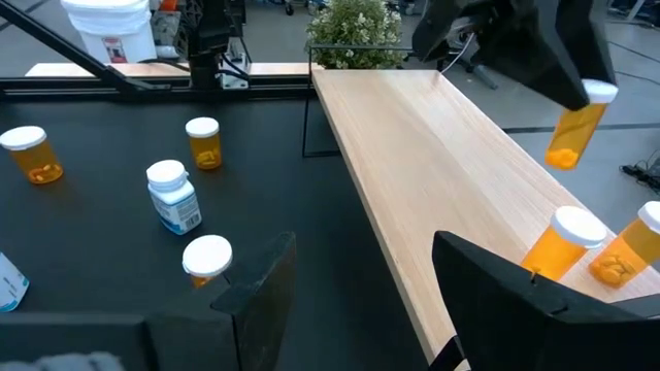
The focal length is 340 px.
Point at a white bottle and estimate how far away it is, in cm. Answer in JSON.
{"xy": [170, 187], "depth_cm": 37.1}
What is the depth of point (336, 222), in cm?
45.0
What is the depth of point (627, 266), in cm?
21.4
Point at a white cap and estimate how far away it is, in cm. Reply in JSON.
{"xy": [207, 253], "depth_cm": 31.5}
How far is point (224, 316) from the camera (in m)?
0.055
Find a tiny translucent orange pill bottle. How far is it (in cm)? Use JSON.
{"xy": [24, 139], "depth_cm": 41.9}
